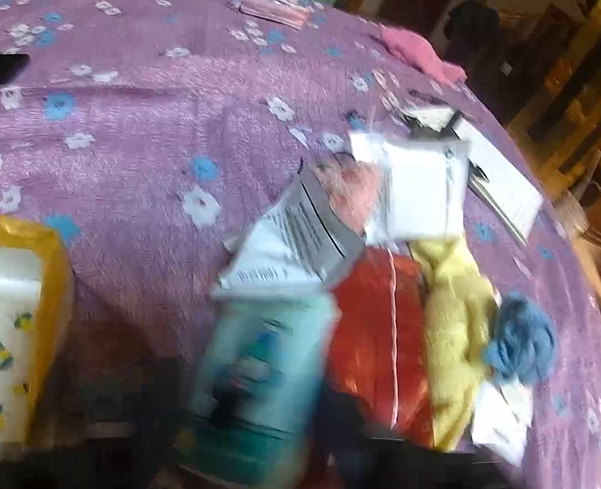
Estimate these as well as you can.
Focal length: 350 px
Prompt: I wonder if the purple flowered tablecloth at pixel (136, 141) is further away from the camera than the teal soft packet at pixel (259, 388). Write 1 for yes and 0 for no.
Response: 1

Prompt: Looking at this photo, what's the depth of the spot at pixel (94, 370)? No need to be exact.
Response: Close to 118 mm.

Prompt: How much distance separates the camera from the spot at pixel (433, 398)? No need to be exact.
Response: Depth: 148 mm.

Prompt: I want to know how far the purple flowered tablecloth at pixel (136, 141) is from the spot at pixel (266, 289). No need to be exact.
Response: They're about 136 mm apart.

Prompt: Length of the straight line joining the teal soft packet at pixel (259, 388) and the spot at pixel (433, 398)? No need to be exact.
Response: They're about 93 mm apart.

